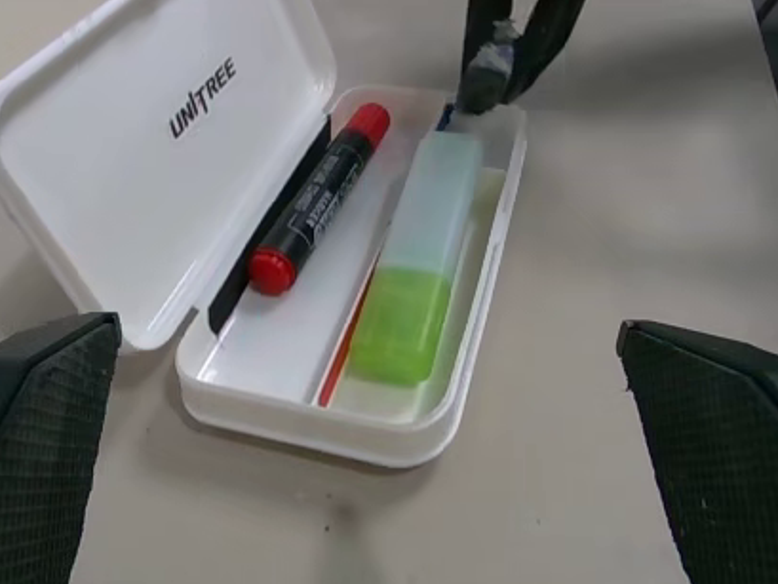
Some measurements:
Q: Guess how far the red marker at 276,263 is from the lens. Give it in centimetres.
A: 25.8 centimetres.
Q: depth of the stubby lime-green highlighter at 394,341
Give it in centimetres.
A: 23.3 centimetres.
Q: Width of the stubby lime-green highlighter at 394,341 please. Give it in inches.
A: 1.0 inches.
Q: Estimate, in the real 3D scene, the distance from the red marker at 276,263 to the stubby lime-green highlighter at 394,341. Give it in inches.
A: 2.0 inches.
